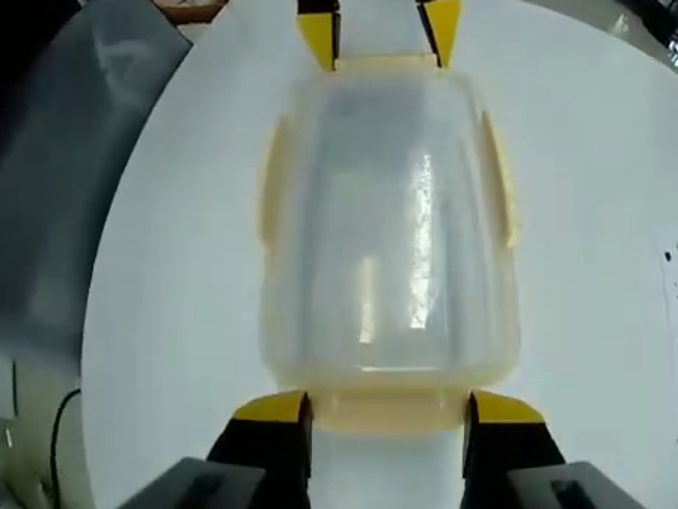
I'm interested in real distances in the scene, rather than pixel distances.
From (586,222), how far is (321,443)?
0.286m

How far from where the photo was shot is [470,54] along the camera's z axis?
0.977 ft

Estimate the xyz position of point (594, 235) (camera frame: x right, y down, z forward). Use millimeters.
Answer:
(227, -15, 217)

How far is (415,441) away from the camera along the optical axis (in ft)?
0.599

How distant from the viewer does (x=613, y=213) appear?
0.222m

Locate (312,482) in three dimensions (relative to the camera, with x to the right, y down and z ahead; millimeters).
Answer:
(-24, 157, 178)

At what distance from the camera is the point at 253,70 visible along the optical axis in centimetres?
30.4

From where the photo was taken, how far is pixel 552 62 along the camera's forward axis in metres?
0.297

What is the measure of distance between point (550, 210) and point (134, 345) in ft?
1.212

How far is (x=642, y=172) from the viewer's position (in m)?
0.236

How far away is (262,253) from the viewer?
9.02 inches

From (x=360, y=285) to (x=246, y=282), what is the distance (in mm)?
87

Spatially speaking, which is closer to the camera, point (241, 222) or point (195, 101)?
point (241, 222)

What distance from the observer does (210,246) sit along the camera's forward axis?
23.7cm

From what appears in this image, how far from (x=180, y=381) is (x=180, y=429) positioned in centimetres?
3.9

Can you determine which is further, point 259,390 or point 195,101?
point 195,101

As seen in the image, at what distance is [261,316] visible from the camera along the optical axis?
0.700ft

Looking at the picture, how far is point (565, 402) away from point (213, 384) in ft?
0.862

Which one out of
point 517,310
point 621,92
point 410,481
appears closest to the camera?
point 410,481

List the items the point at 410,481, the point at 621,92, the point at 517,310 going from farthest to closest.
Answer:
1. the point at 621,92
2. the point at 517,310
3. the point at 410,481

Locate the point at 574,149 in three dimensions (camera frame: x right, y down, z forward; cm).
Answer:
(24.0, -10.8, 24.8)

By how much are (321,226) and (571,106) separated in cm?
32.6

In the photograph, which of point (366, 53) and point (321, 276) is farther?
point (366, 53)
